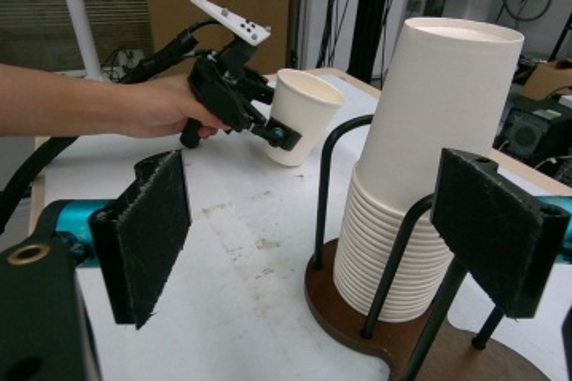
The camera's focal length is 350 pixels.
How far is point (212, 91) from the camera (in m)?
0.351
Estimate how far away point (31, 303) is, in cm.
5.4
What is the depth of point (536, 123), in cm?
139.8
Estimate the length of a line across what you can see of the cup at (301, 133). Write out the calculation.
True size ≈ 10.9 cm
Opposite edges: (296, 165), (312, 76)
Apparent size = sqrt((312 - 296)^2 + (165 - 76)^2) = 90 px
